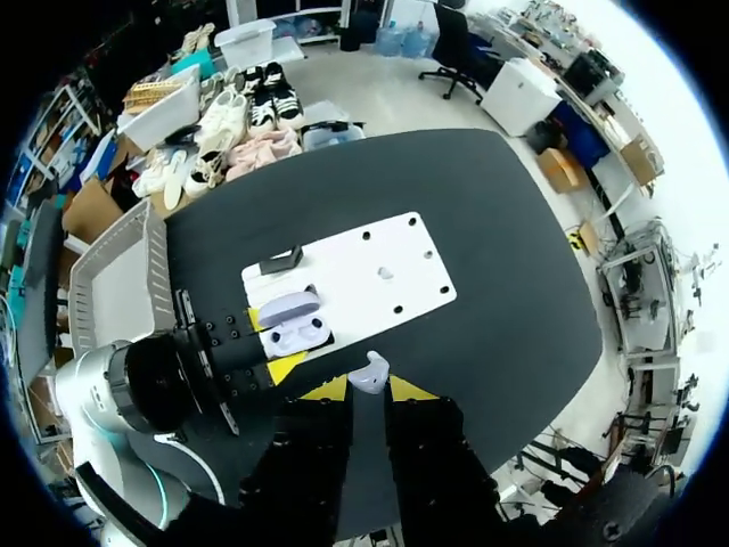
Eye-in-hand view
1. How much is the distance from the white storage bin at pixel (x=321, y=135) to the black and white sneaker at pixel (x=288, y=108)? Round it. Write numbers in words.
Eighteen inches.
